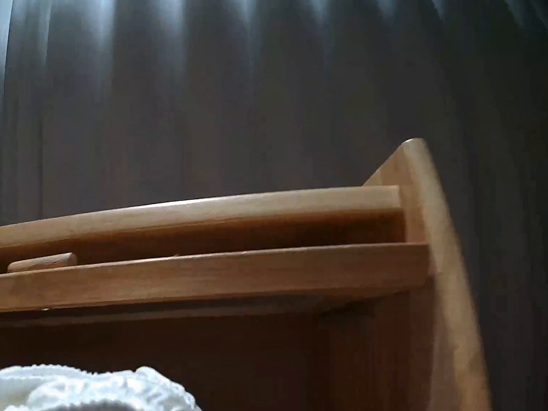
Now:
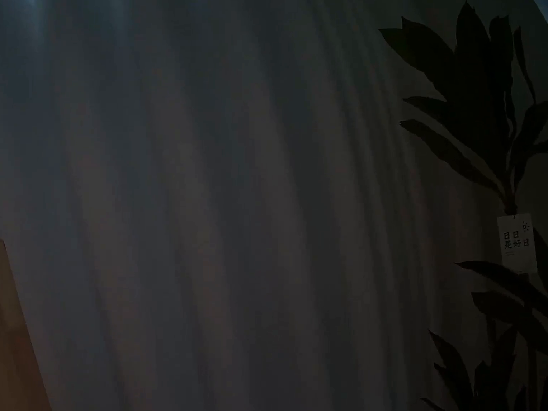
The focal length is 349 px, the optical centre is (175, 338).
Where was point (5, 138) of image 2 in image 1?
[220, 151]
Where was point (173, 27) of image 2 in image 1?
[381, 76]
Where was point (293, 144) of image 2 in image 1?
[477, 199]
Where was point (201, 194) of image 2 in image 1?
hidden
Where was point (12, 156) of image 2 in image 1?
[224, 169]
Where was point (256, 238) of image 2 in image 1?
hidden
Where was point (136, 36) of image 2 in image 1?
[348, 79]
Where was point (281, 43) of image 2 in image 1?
[471, 107]
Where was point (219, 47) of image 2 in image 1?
[420, 102]
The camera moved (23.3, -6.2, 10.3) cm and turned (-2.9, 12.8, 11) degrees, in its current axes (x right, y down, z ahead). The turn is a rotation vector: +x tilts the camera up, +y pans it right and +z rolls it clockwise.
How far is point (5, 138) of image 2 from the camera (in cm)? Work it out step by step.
Match in image 1: (220, 151)
Lens distortion: too large to triangulate
Estimated depth ≈ 79.3 cm
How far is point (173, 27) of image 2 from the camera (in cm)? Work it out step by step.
Match in image 1: (381, 76)
Lens distortion: too large to triangulate
Estimated depth ≈ 76.9 cm
